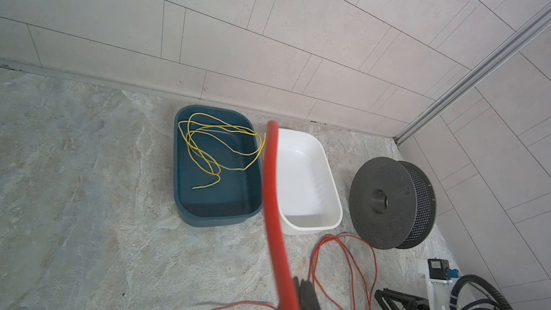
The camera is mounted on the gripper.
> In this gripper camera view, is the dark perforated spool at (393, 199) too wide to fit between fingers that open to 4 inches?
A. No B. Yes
B.
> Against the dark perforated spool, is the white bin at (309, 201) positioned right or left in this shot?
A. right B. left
B.
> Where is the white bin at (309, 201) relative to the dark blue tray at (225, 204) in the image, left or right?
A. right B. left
A.
